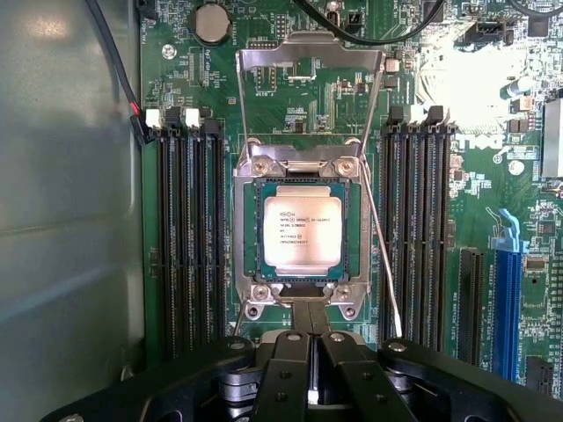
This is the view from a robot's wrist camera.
Operator: State how much farther from the camera the green motherboard at 290,98 is than point 79,309. I need it in inches.
Robot: With point 79,309 set to zero depth, the green motherboard at 290,98 sits at 1.9 inches.
Operator: In this picture, how far from the camera is point 507,320? I need it in inches.
Robot: Point 507,320 sits 7.5 inches from the camera.
Operator: Does point 22,79 or point 472,54 sit farther from the camera?
Robot: Comparing how far point 22,79 and point 472,54 are from the camera, the farther is point 472,54.
